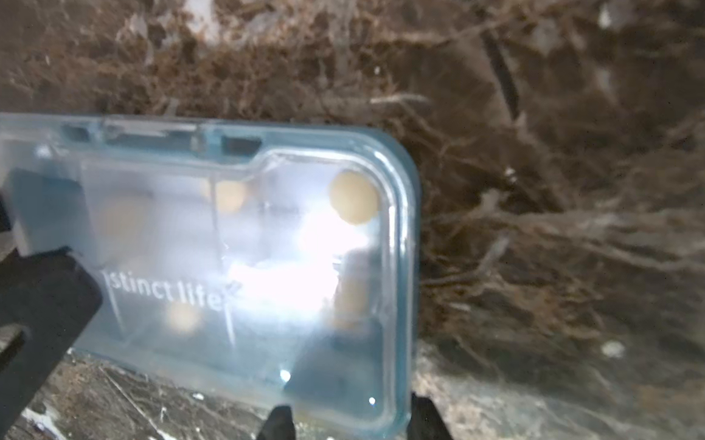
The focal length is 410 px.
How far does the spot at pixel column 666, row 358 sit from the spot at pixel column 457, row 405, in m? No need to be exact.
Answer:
Somewhere around 0.05 meters.
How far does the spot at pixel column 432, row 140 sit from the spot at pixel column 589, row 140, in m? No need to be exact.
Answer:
Somewhere around 0.03 meters.
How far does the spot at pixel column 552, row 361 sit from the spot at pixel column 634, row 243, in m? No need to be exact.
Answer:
Somewhere around 0.03 meters.
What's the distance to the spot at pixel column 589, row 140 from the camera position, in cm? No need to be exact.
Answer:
About 8 centimeters.
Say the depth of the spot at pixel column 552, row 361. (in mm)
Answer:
96 millimeters or so.
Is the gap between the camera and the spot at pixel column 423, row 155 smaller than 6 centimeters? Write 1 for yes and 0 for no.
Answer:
0
